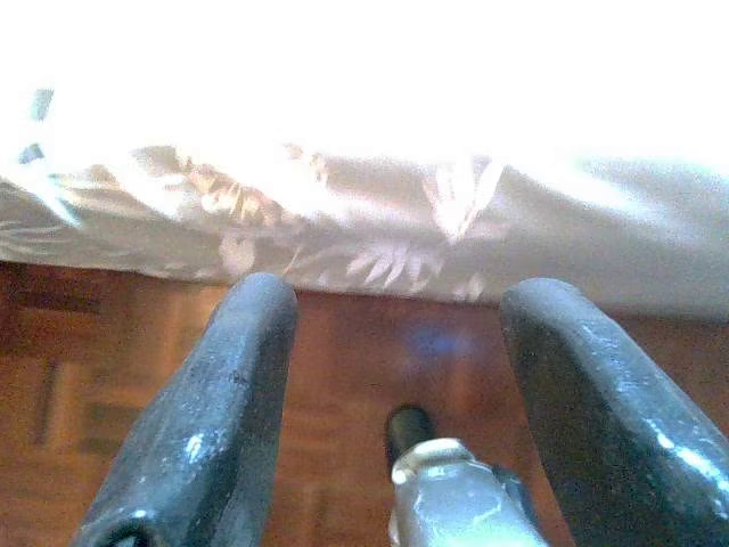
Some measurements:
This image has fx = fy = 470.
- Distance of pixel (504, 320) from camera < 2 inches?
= no
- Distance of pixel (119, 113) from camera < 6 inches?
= no
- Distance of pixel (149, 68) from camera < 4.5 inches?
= no
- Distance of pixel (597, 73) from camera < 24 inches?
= yes
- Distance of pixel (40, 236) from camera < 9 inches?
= no
